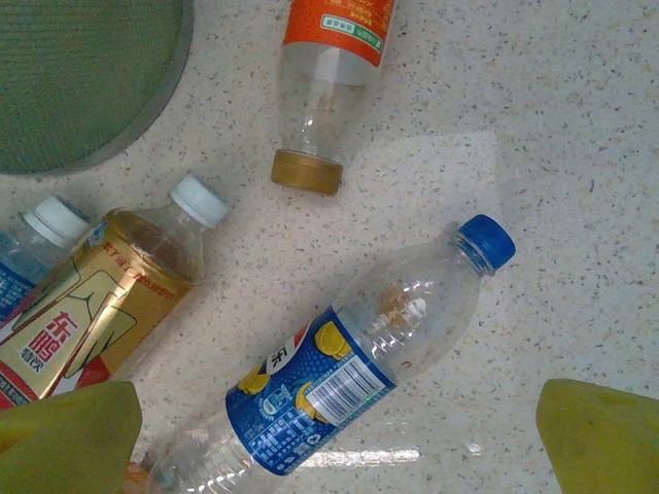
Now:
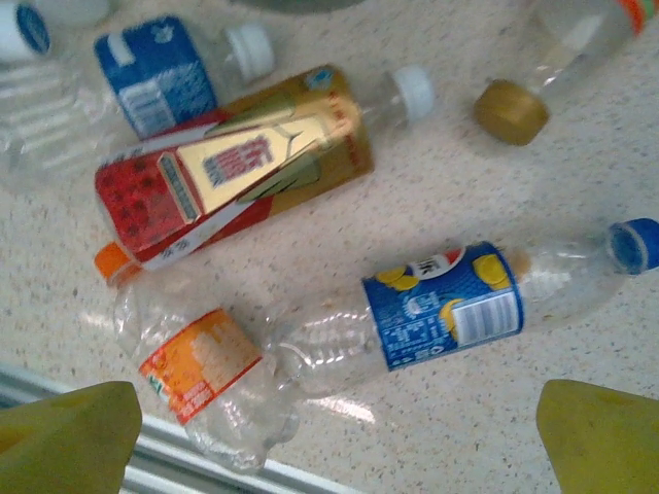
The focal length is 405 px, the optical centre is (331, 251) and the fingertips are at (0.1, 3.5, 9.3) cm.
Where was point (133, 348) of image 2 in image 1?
out of view
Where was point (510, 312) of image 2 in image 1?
[364, 374]
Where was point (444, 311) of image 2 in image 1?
[299, 400]
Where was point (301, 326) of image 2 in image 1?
[171, 471]
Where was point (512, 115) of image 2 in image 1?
[300, 181]
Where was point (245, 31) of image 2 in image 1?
[41, 208]
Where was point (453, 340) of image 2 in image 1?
[324, 423]
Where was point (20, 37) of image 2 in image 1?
out of view
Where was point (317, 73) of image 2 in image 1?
[96, 228]
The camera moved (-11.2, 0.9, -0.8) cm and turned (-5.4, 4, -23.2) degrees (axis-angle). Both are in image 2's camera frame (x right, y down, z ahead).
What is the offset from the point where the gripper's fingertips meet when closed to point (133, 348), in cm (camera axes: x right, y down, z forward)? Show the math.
In image 1: out of view, so can't triangulate
Depth ≈ 22.4 cm
Right of the camera = (x − centre x) × depth / focal length = (133 − 331) × 22.4 / 405 = -11.0 cm
Down from the camera = (y − centre y) × depth / focal length = (348 − 251) × 22.4 / 405 = 5.4 cm
Offset = (right, down, depth) − fingertips = (-11.0, 5.4, 22.4) − (0.1, 3.5, 9.3) = (-11.1, 1.9, 13.1) cm
Between the fingers? no
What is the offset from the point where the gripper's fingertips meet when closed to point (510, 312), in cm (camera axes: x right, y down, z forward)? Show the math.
In image 1: (364, 374)
Lens distortion: small
Without the rotation = (364, 374) rotated by (5.4, -4, 23.2) degrees = (294, 332)
Parallax in x = 294 − 510 = -216 px
Pixels from centre = 294 − 331 = -37 px
Depth = (focal length × move right − pixels from centre × move ahead) / parallax = (405 × (-11.2) − (-37) × (-0.8)) / (-216) = (-4536 − 29.6) / (-216) = -4565.6 / (-216) = 21.1 cm
Right of the camera = (x − centre x) × depth / focal length = (510 − 331) × 21.1 / 405 = 9.3 cm
Down from the camera = (y − centre y) × depth / focal length = (312 − 251) × 21.1 / 405 = 3.2 cm
Offset = (right, down, depth) − fingertips = (9.3, 3.2, 21.1) − (0.1, 3.5, 9.3) = (9.2, -0.3, 11.8) cm
Between the fingers? no
